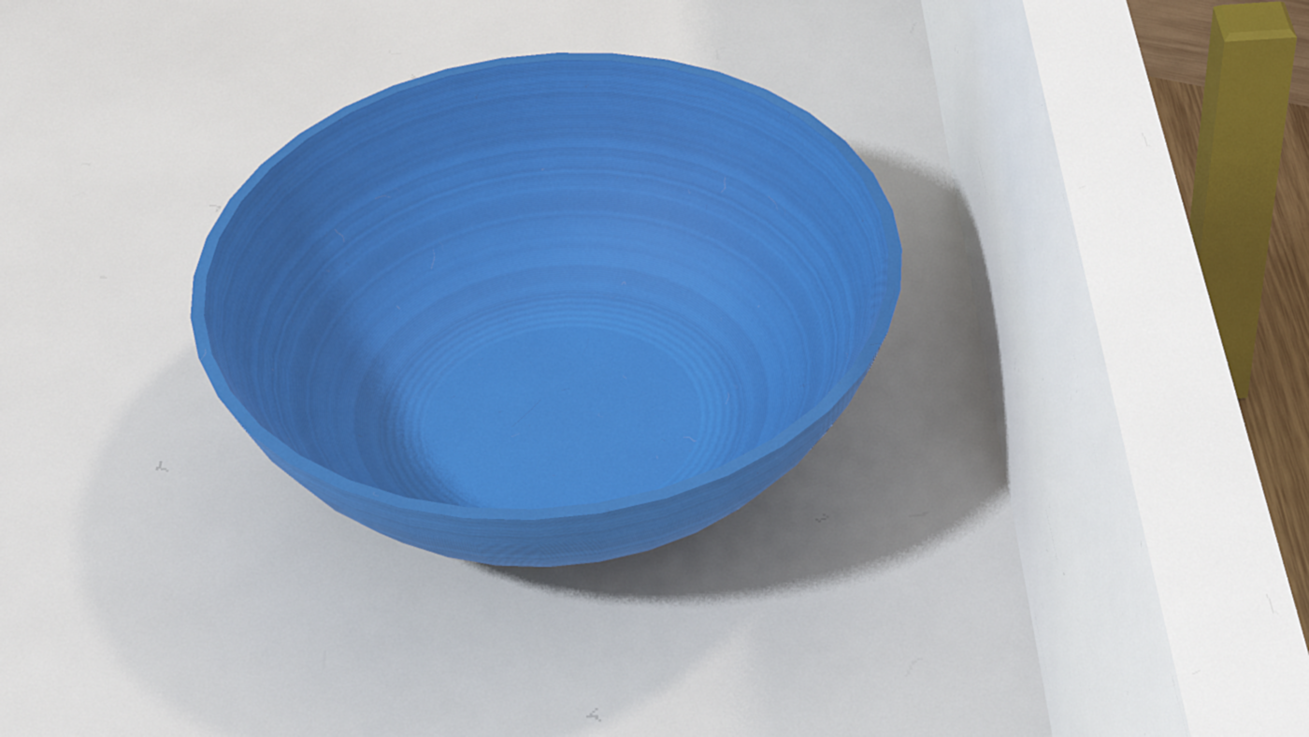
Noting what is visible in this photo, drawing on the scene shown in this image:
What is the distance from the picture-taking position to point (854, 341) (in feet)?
1.89

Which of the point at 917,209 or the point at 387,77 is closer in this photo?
the point at 917,209

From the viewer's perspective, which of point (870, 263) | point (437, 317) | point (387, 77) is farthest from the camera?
point (387, 77)

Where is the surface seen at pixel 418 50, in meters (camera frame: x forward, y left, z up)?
(0.724, 0.066, 0.089)

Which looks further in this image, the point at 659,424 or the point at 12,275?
the point at 12,275

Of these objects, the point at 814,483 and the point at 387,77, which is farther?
the point at 387,77

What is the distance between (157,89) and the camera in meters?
0.72

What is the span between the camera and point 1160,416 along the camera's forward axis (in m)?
0.43

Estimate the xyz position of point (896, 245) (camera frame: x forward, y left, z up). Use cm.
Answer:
(57.1, -5.3, 2.7)

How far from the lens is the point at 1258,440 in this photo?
187.7 cm

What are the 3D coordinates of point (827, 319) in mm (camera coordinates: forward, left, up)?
(595, -39, 11)

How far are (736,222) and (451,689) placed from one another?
0.14 metres

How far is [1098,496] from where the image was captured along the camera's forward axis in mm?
453

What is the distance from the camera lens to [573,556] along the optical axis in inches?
21.13

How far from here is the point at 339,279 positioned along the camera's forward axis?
0.62m

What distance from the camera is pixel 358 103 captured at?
2.036ft

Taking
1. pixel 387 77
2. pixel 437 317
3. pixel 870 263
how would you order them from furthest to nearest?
pixel 387 77 → pixel 437 317 → pixel 870 263

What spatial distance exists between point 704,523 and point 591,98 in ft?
0.44

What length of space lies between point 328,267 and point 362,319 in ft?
0.05

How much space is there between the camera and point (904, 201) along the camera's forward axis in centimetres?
66.4

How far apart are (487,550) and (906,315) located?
0.15 m

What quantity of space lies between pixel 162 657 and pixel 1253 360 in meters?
1.48

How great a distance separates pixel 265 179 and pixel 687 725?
0.16 metres
